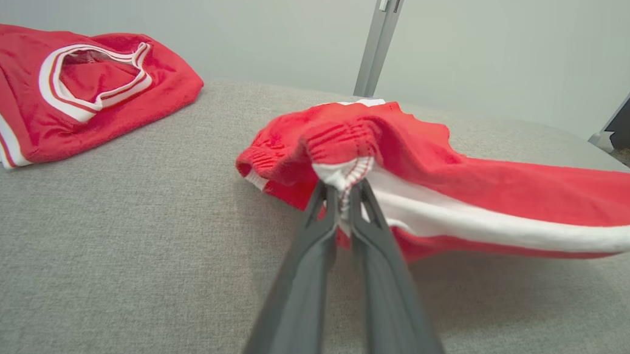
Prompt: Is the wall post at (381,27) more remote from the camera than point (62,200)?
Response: yep

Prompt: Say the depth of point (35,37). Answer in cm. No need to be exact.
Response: Approximately 29 cm.

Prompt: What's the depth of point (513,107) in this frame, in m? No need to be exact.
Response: I'd estimate 0.88 m.

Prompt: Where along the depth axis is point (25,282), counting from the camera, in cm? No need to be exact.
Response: Its depth is about 16 cm.

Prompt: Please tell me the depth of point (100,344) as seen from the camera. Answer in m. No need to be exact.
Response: Close to 0.15 m.

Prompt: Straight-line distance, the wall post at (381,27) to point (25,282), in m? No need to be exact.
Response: Around 0.74 m.

